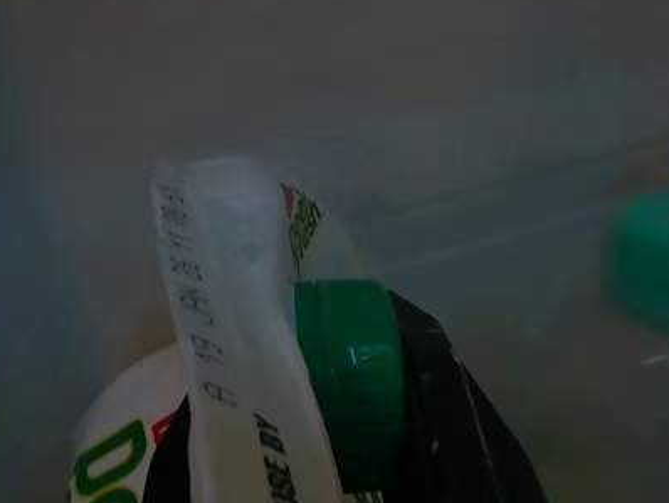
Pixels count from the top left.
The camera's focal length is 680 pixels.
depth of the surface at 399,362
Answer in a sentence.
The depth is 75 millimeters.
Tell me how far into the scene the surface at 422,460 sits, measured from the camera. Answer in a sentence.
The depth is 69 millimeters.
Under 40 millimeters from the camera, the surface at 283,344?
No.
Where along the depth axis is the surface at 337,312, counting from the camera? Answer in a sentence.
It's roughly 79 millimeters from the lens.
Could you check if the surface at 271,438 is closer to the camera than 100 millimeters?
Yes.
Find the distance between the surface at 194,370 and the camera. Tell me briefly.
66 millimeters.
